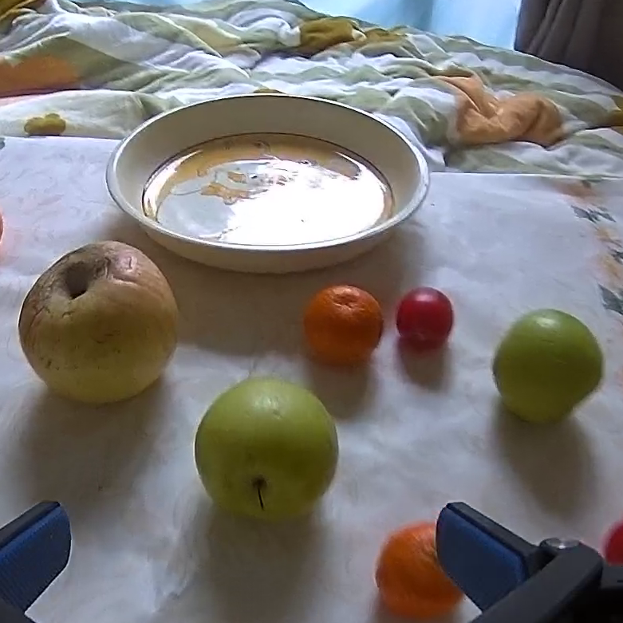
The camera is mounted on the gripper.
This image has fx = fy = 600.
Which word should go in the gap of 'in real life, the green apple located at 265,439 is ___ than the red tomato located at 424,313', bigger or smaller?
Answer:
Bigger.
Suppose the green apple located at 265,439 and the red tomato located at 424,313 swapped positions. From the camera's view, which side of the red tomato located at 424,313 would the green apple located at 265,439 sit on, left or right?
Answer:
Right.
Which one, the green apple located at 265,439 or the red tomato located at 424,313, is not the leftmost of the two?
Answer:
The red tomato.
